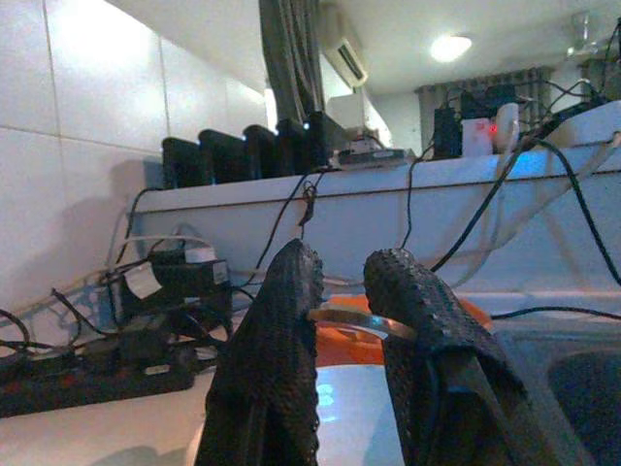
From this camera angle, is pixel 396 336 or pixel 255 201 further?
pixel 255 201

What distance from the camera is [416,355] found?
0.215ft

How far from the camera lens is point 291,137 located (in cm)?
72.0

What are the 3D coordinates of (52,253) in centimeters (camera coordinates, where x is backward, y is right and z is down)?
(-60.2, -40.6, 2.9)

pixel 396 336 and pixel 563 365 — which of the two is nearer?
pixel 396 336

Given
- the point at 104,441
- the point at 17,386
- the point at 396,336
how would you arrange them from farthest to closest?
the point at 17,386 > the point at 104,441 > the point at 396,336

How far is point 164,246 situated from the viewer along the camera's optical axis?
2.249ft

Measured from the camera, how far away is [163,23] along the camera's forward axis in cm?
89.8

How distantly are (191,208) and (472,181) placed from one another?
475 millimetres

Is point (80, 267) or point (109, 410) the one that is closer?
point (109, 410)

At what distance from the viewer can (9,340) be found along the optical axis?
0.51m

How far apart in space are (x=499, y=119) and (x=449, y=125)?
7.6 centimetres

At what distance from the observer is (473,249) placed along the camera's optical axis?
22.07 inches

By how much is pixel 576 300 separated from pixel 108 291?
0.73 m

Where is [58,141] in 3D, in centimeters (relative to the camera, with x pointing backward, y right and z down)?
(-62.9, -41.5, -15.2)

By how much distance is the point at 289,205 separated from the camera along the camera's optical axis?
2.129 ft

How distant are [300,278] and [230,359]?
2.4 centimetres

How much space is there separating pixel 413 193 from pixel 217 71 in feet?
2.52

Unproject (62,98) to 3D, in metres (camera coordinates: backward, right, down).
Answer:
(-0.642, -0.418, -0.226)

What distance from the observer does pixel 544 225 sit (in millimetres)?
531

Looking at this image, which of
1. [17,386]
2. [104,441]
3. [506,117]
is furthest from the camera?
[506,117]

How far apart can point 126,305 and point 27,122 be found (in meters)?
0.31

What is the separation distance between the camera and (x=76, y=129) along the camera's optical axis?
660mm
